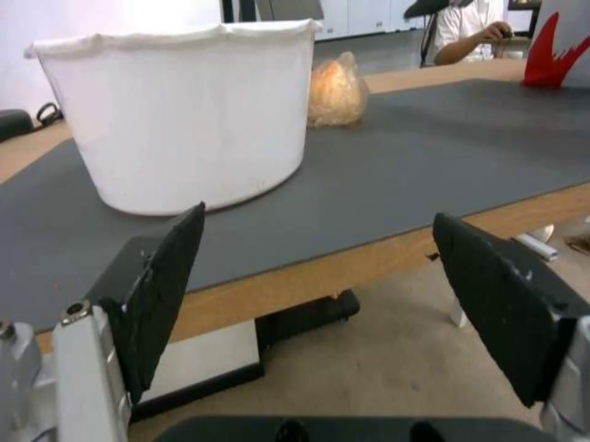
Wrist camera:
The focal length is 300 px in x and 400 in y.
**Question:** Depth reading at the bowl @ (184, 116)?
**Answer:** roughly 0.2 m

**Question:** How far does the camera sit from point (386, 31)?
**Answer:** roughly 3.0 m

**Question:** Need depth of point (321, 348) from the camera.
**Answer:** roughly 1.2 m

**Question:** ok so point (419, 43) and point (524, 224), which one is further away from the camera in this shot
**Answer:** point (419, 43)

